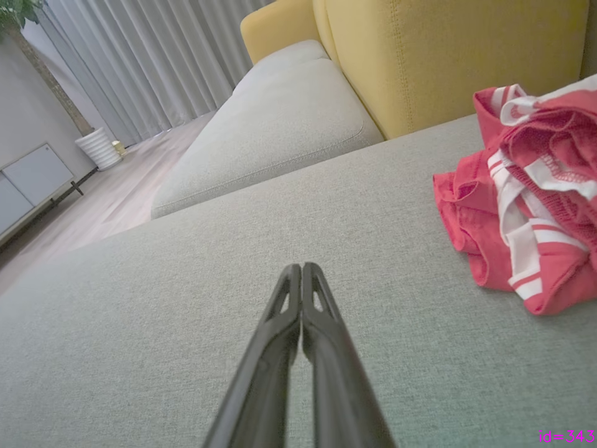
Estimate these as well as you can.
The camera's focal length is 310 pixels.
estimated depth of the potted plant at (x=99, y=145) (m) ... 3.2
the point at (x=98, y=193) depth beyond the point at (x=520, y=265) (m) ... 2.4
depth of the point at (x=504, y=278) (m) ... 0.2
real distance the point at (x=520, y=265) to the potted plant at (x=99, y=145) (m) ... 3.9
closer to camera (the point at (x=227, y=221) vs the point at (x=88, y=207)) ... point at (x=227, y=221)
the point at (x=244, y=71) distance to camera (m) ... 3.6
